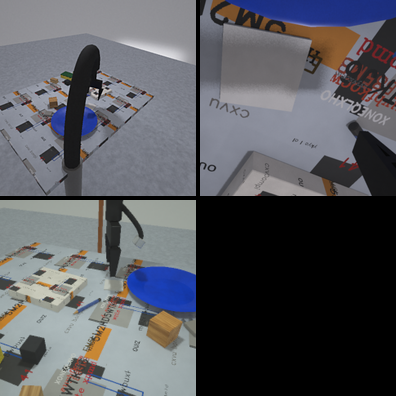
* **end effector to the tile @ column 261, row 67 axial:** 2.3 in
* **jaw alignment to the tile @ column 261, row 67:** Left 0.1 in, then up 0.7 in
